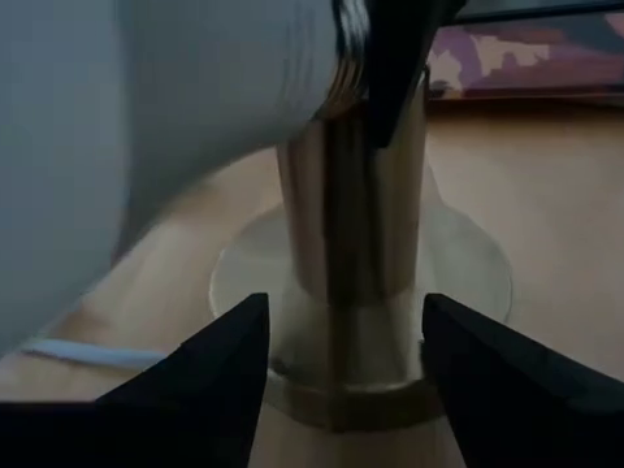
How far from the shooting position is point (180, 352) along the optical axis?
7.1 cm

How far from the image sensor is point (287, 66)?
0.061 metres

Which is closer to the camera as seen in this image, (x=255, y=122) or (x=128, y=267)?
(x=255, y=122)

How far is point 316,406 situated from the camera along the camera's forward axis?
11.2 cm

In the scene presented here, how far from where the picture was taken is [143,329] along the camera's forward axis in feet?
0.489

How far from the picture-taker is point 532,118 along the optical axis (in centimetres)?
26.5

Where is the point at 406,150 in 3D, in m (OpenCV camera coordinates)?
(0.022, -0.019, 0.099)

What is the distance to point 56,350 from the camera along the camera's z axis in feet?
0.471

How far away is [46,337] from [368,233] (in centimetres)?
12.3

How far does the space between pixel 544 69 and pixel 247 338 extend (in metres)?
0.278

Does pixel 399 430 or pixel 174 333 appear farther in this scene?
pixel 174 333

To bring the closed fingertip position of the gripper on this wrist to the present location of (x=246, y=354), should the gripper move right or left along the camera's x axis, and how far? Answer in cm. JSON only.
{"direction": "left", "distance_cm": 2.1}

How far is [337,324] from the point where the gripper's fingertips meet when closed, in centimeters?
1.9

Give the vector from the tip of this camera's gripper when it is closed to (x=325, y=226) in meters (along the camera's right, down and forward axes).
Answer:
(-0.005, -0.022, 0.001)

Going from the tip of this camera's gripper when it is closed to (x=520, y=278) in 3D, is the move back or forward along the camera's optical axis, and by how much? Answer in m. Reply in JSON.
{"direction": "forward", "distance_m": 0.043}

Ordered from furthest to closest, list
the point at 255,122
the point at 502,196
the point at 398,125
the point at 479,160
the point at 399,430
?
the point at 479,160 > the point at 502,196 > the point at 399,430 > the point at 398,125 > the point at 255,122

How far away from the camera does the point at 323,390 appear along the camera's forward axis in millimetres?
111

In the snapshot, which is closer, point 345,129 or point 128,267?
point 345,129

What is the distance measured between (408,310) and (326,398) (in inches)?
1.49

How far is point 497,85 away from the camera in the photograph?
25.6cm

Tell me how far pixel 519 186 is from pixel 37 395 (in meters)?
0.213

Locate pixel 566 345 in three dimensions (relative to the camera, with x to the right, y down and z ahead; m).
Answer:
(0.077, 0.034, 0.128)

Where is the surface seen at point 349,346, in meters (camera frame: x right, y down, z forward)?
(0.011, 0.032, 0.121)

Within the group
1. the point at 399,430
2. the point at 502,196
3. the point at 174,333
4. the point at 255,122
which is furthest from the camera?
the point at 502,196

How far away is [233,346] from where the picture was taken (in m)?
0.074

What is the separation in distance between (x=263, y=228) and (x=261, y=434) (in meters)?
0.088
